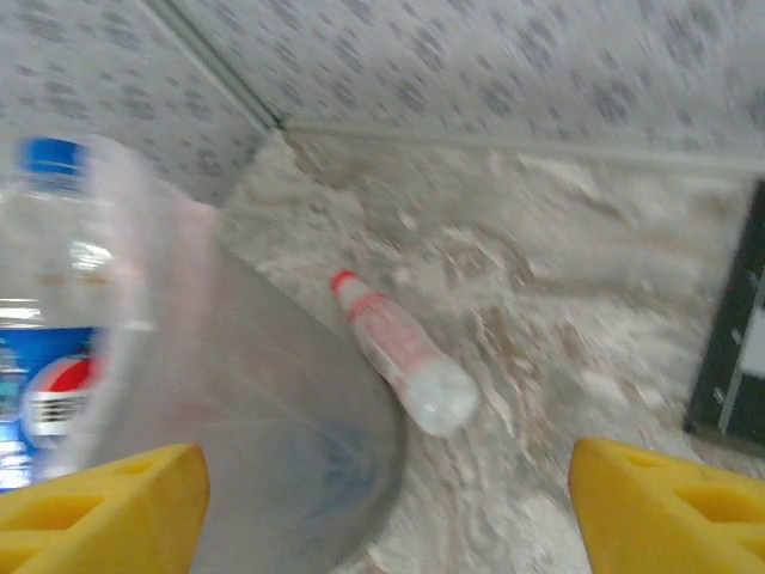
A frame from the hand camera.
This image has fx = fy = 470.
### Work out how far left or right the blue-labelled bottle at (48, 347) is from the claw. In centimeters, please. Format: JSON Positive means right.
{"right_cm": -15.7}

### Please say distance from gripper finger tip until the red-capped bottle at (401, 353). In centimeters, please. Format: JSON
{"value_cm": 28.1}

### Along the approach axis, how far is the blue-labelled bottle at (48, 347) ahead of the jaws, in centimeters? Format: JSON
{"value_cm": 11.5}

